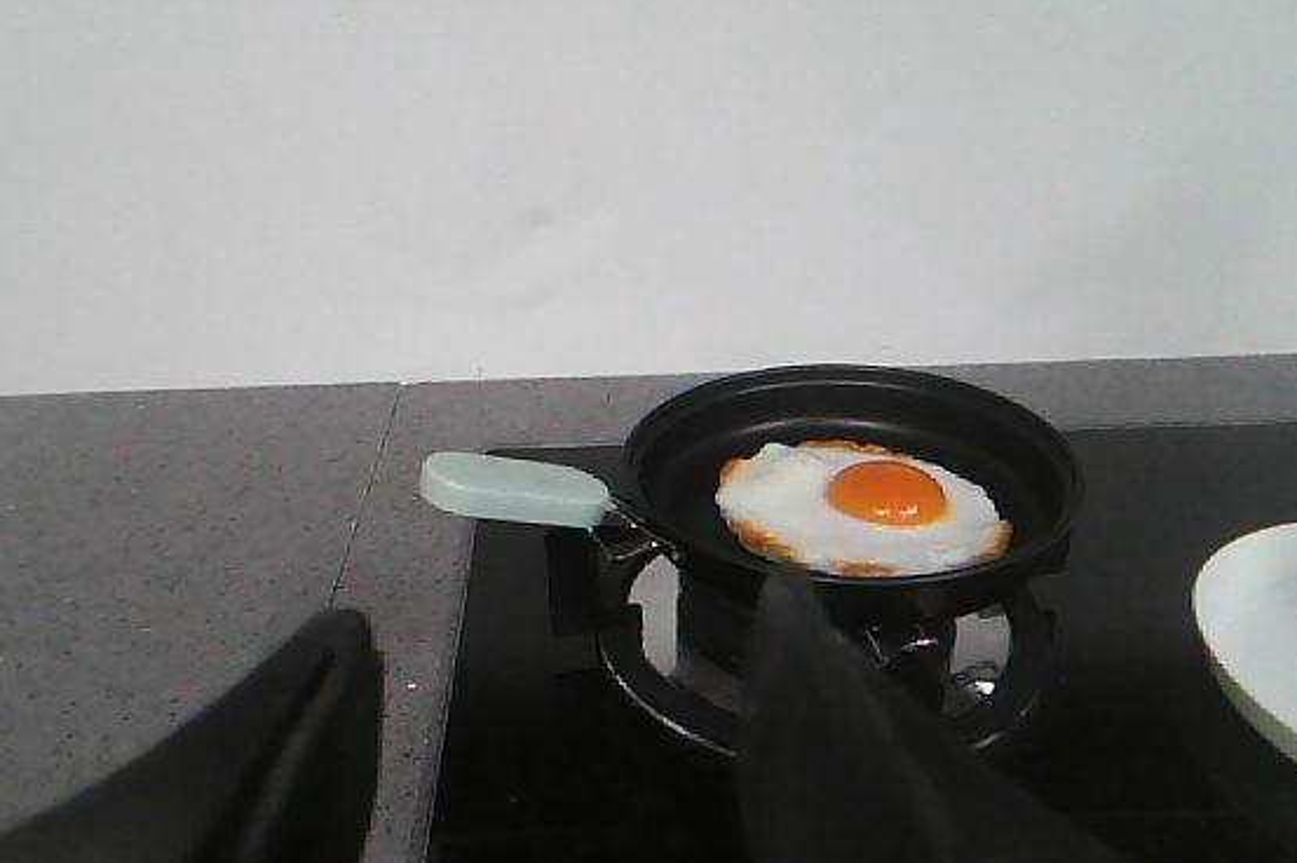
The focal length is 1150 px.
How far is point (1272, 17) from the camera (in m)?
0.627
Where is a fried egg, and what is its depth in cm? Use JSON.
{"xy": [864, 510], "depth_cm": 42.2}
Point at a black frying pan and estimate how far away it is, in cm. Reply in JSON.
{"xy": [770, 420], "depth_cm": 49.7}
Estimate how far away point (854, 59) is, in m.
0.636
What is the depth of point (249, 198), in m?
0.667
